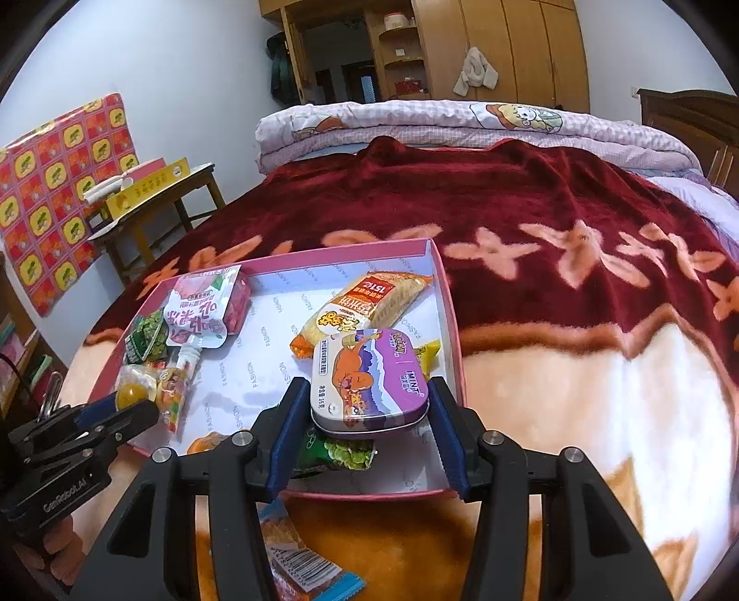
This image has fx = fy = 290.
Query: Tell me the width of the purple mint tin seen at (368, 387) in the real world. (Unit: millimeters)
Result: 46
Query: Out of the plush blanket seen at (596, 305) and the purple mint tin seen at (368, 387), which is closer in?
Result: purple mint tin
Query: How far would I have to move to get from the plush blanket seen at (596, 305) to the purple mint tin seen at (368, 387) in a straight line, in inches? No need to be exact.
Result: 7
